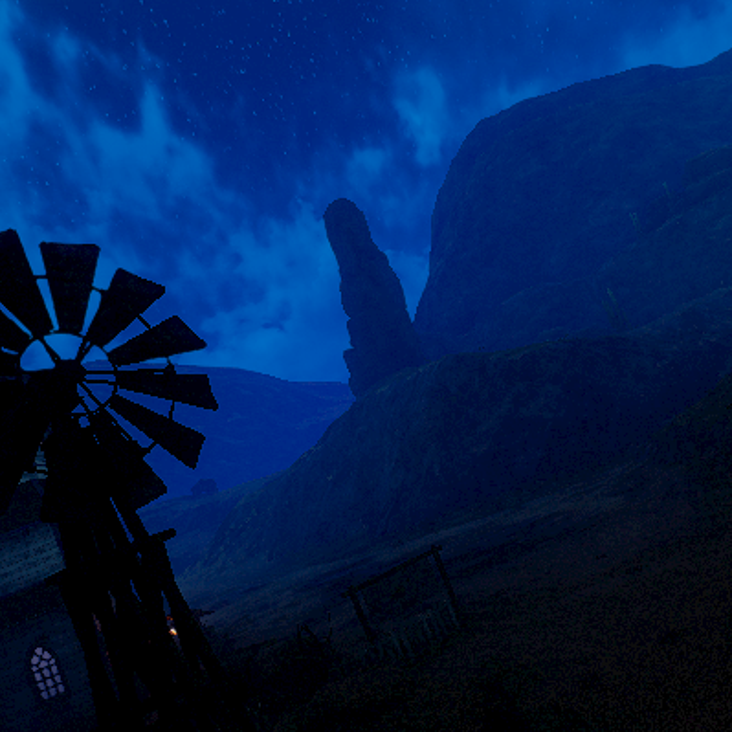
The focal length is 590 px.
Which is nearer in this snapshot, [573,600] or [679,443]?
[573,600]

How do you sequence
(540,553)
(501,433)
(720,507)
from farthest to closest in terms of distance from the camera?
(501,433), (540,553), (720,507)

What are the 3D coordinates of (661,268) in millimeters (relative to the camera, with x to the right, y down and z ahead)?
(34528, -11014, 67502)

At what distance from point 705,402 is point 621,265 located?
5080cm

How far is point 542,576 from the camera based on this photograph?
18.0 m

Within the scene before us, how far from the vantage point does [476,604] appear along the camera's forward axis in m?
17.8

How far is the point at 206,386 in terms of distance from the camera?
6.57 meters

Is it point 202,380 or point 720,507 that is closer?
point 202,380

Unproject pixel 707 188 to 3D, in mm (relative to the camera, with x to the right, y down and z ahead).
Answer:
(39581, -20194, 67672)

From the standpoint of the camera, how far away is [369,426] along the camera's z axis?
63498 mm

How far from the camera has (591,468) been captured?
122 feet

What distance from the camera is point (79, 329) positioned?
5859 millimetres

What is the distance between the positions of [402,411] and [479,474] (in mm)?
17351

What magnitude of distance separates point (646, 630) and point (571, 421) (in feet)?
101

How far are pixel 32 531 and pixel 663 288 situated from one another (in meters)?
65.8

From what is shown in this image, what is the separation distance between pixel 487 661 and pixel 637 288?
66.5 meters

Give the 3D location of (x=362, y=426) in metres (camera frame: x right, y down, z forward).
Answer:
(-0.15, 6.96, 64.55)

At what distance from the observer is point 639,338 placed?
49196 millimetres

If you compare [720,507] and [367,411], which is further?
[367,411]

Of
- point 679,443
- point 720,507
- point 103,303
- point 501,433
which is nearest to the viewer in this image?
point 103,303

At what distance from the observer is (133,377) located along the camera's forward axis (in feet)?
19.9

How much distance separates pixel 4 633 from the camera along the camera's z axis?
68.0ft

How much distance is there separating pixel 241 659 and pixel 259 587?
29748 millimetres
